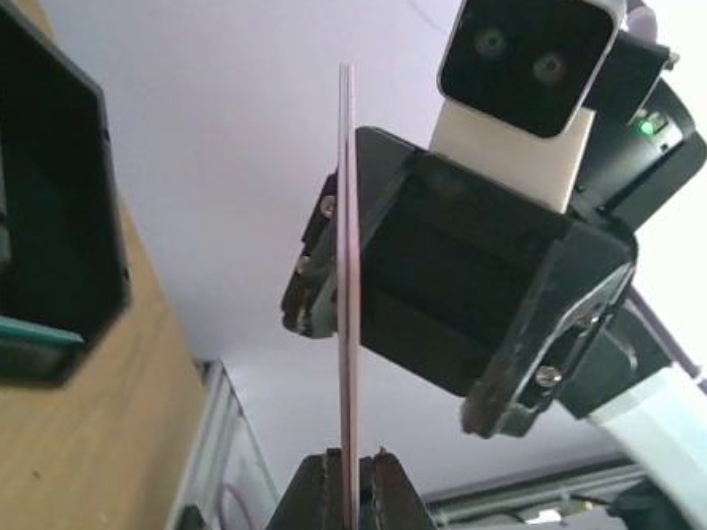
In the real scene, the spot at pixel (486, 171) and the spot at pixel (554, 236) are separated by 3.3 cm, point to point.
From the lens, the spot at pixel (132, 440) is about 48.0 cm away.
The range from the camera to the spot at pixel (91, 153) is 37.2 cm.
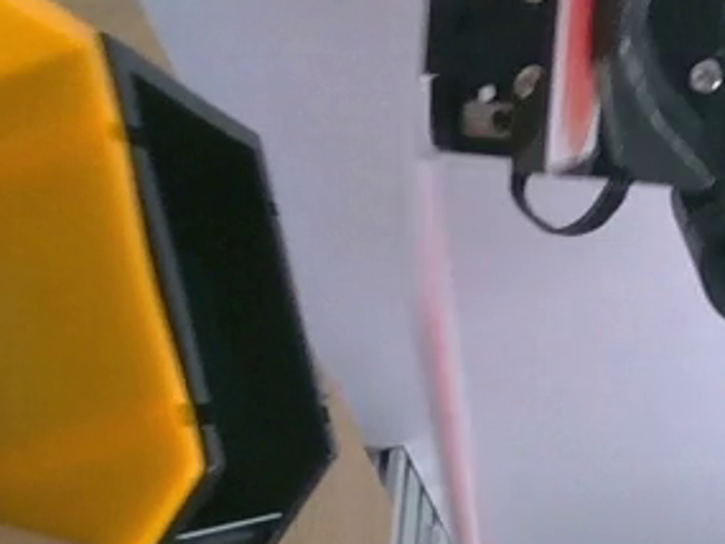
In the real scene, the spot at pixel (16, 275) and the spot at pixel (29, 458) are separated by 5.4 cm, point to point.
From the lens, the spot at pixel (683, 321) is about 68.8 cm away.
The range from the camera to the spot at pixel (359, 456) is 69.1 cm.
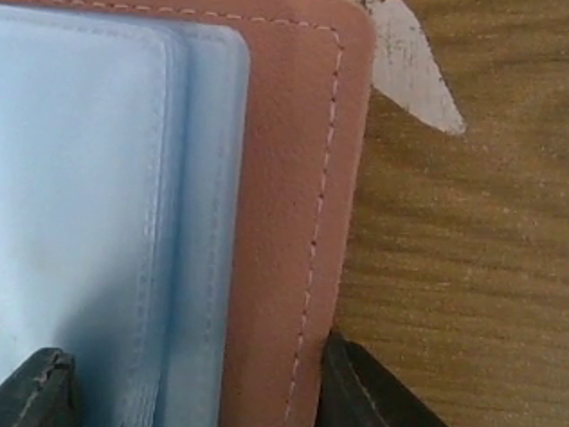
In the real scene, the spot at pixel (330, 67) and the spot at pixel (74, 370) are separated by 5.3 cm, point to point.
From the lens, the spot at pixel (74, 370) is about 9.5 cm away.
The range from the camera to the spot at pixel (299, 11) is 9.0 cm.
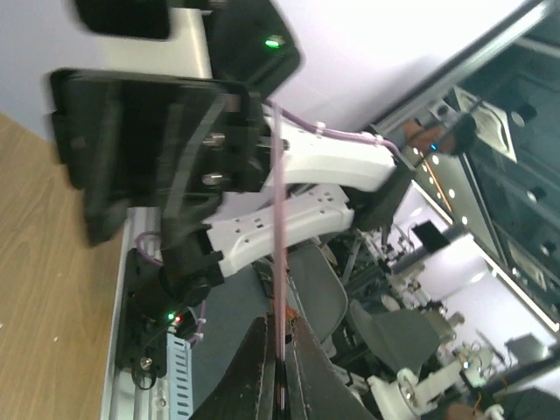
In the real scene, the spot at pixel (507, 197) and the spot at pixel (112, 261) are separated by 530.1 cm, point to point.
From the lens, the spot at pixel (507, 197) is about 460.9 cm away.
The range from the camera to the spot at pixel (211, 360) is 54.6 cm.
